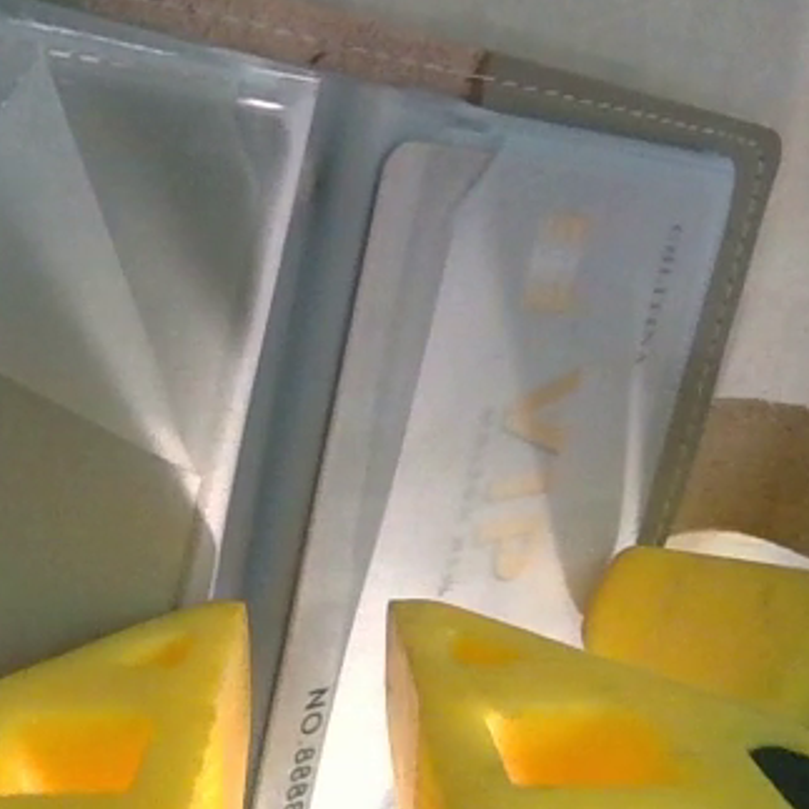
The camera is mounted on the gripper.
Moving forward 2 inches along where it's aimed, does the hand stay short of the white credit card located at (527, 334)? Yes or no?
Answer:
no
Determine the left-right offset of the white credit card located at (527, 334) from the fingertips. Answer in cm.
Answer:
right: 2.4 centimeters
